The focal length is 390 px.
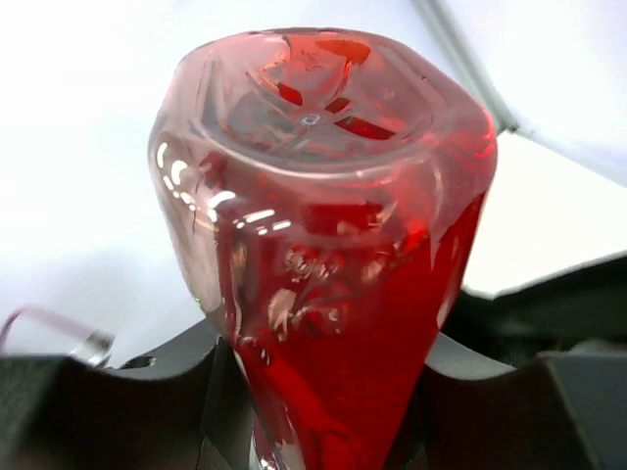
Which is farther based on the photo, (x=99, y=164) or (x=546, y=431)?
(x=99, y=164)

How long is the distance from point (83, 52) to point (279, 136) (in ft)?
1.730

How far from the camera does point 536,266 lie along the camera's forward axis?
529 mm

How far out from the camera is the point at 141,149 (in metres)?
0.582

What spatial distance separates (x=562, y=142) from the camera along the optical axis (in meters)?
0.570

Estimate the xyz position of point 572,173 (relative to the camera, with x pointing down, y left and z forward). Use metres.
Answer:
(-0.099, -0.385, 0.573)

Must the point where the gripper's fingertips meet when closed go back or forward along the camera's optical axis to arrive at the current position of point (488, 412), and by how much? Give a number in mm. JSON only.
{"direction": "back", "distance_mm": 118}

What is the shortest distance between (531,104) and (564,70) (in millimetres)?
123

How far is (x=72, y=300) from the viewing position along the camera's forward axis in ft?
2.072

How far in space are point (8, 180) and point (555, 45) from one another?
27.44 inches

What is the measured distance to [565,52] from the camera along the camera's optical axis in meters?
0.420

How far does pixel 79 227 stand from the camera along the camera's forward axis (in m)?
0.592

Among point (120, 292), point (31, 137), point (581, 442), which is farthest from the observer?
point (120, 292)

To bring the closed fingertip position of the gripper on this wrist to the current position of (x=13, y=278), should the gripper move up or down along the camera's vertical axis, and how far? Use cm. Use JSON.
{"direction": "down", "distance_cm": 3.9}

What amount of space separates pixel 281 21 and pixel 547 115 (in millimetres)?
410

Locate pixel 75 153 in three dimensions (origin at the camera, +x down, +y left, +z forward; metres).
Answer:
(-0.122, 0.343, 0.539)

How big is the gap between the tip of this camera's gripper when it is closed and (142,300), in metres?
0.637

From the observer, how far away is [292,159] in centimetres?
8.6

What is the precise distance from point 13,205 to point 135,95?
226 millimetres

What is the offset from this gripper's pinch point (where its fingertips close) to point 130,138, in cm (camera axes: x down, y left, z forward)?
(-17.1, 27.9, 42.4)

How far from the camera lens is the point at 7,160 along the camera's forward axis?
1.619 feet

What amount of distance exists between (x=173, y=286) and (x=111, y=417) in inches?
28.58

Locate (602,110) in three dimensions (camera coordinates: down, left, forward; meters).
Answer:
(-0.149, -0.330, 0.438)

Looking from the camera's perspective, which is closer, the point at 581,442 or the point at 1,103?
the point at 581,442

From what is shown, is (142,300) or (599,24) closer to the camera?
(599,24)

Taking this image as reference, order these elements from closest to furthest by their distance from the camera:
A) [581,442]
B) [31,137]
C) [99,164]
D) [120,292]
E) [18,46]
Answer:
[581,442]
[18,46]
[31,137]
[99,164]
[120,292]

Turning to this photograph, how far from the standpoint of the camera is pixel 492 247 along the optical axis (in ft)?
1.950
